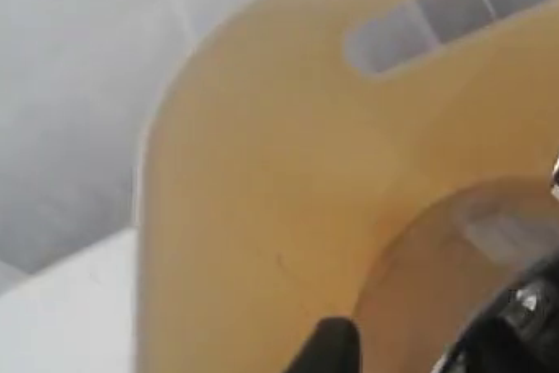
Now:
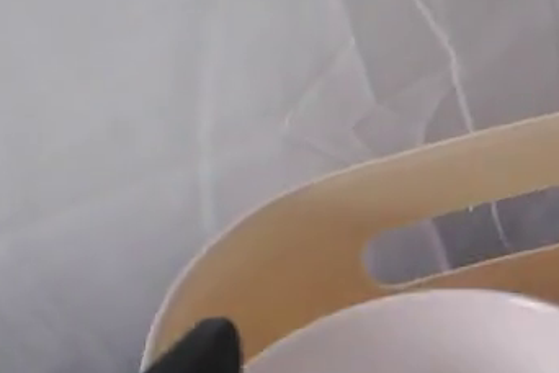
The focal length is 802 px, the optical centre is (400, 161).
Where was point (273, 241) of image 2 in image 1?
[254, 48]
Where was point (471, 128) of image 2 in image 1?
out of view
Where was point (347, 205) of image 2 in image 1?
out of view
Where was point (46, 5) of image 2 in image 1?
out of view
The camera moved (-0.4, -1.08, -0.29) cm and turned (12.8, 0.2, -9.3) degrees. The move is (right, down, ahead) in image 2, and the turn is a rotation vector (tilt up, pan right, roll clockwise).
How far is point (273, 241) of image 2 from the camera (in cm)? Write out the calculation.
In image 1: (254, 48)
Lens distortion: small
Corrected for the turn = (254, 48) rotated by (-12.8, -0.2, 9.3) degrees = (258, 205)
Disparity in y = 205 - 241 = -36 px
Pixels from centre = 205 - 161 = 44 px
Depth = (focal length * move down - pixels from centre * move ahead) / disparity = (802 * (-1.08) - 44 * (-0.29)) / (-36) = (-866.16 - (-12.76)) / (-36) = -853.4 / (-36) = 23.7 cm
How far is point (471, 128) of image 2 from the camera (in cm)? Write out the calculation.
In image 1: out of view, so can't triangulate
Depth: about 42.3 cm
